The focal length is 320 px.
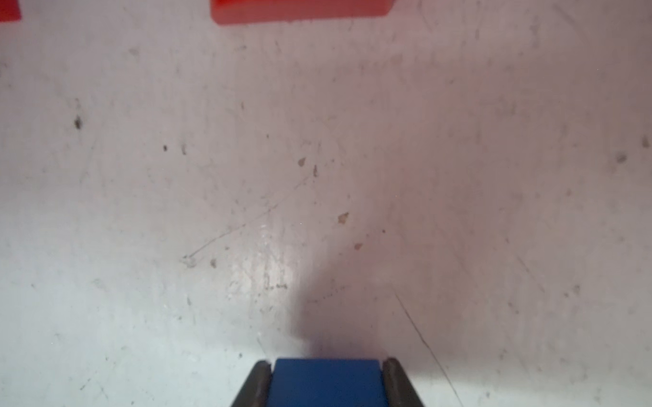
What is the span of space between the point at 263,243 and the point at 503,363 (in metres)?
0.088

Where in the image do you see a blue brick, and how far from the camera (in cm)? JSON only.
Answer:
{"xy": [327, 399], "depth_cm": 8.0}

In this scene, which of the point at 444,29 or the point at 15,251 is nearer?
the point at 444,29

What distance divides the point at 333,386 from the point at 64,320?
0.371ft

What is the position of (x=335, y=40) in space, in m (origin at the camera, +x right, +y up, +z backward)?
(0.003, 0.043, -0.089)

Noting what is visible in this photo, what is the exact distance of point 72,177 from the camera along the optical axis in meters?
0.112

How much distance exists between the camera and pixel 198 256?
11.3 centimetres

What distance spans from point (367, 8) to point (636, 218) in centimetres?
9.3

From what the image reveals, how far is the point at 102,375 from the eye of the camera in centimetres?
13.3

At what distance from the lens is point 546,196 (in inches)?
3.61

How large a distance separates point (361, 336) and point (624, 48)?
0.355ft

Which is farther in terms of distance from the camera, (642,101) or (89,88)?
(89,88)

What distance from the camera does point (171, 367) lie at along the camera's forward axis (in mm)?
127

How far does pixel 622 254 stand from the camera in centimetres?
9.3

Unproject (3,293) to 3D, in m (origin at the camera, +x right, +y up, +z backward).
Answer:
(-0.127, -0.033, -0.129)

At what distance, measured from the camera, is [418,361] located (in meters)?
0.112

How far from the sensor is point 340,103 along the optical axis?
0.307ft

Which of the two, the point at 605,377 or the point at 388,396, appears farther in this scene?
the point at 605,377
